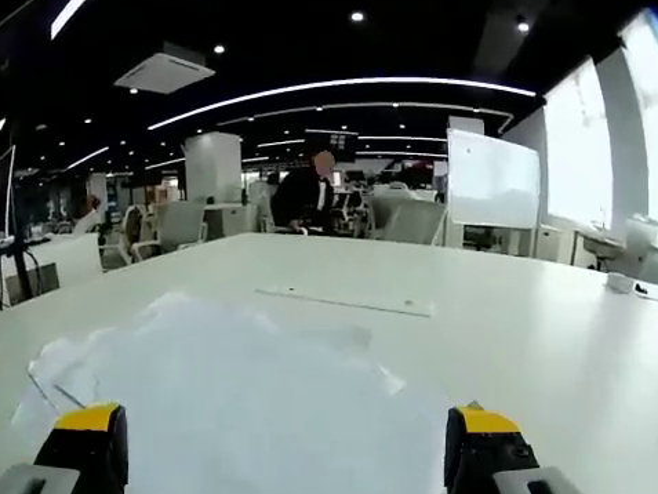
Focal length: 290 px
Do you think the surface at (46,260) or the surface at (77,184) is closer to the camera?
=> surface at (46,260)
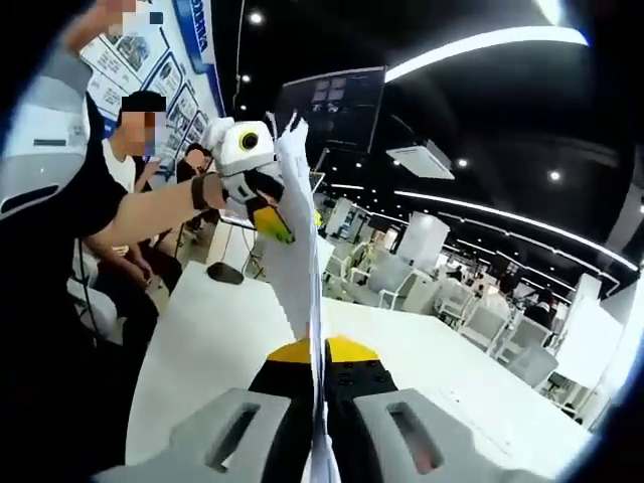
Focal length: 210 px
Do you think the surface at (469,145) or the surface at (231,95) is closer to the camera?
=> surface at (469,145)
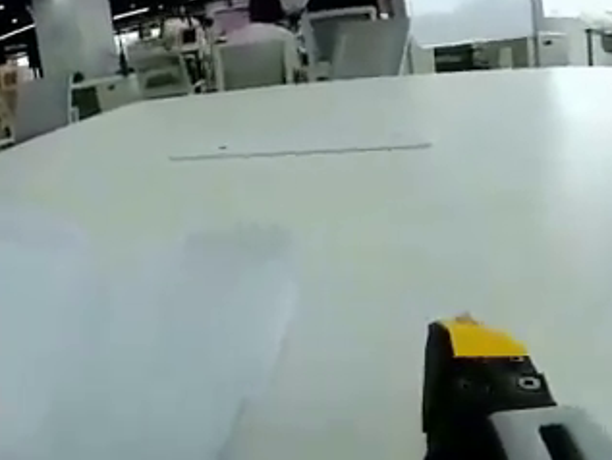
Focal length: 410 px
Do you think the papers located at (89,350) or the surface at (421,294) is closer to the camera?
=> papers located at (89,350)
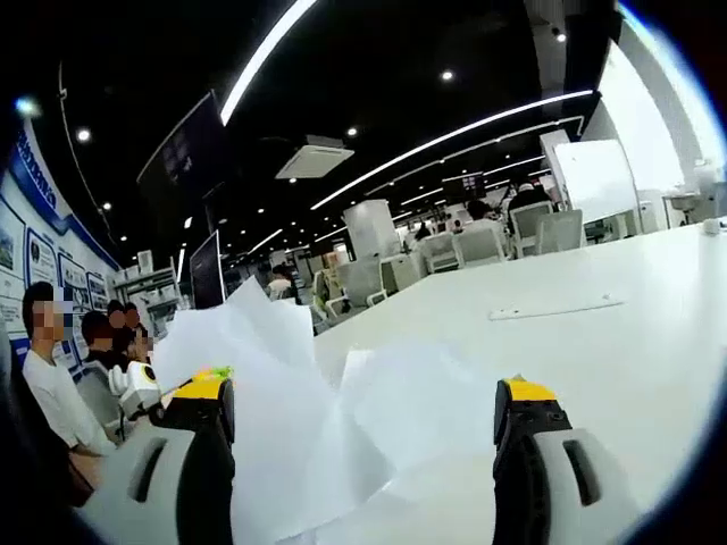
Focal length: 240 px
Do you think the surface at (544,165) or the thin flat strip located at (557,309) is closer to the camera?
=> thin flat strip located at (557,309)
